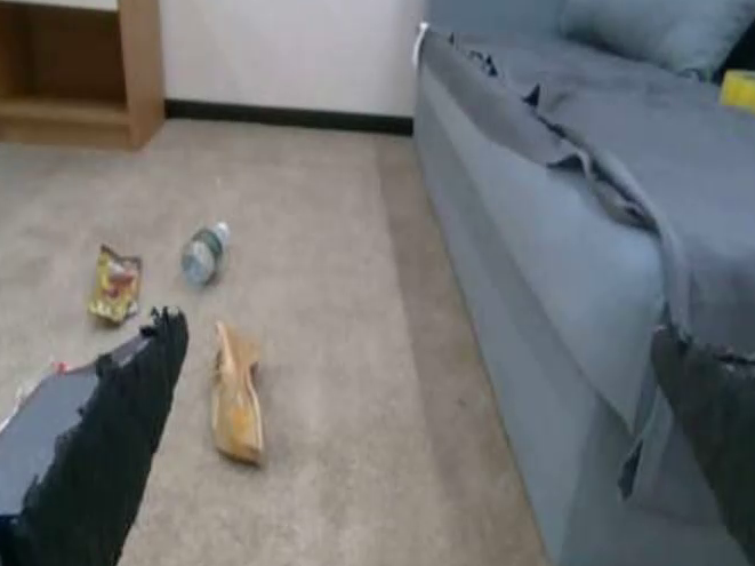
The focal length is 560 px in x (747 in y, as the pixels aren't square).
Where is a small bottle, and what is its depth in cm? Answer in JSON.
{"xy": [207, 254], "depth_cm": 99.3}
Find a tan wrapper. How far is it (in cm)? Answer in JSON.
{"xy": [238, 395], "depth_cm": 69.7}
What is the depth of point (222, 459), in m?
0.695
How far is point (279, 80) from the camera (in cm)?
180.3
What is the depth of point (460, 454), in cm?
74.0
